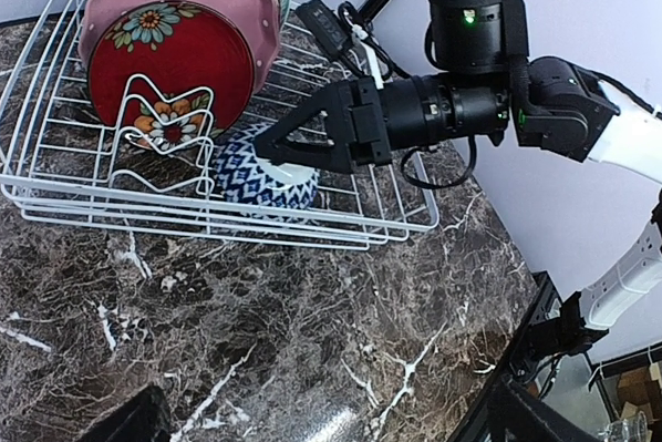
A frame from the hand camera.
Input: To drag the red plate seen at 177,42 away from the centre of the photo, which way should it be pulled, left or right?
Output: left
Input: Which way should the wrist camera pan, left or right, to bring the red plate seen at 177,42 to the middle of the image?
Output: left
